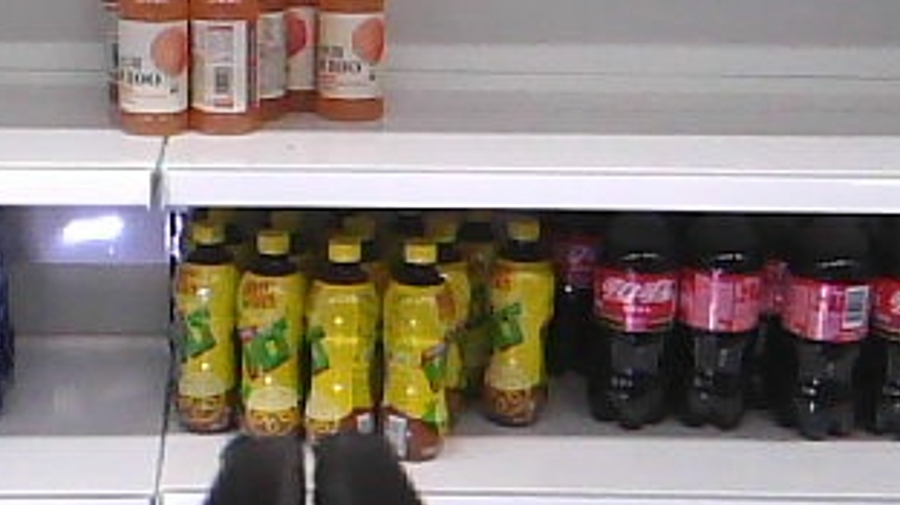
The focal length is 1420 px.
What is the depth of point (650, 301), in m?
1.14
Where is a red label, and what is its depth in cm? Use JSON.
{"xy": [636, 301], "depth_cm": 114.4}
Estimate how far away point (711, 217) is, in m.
1.17
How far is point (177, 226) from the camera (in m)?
1.22
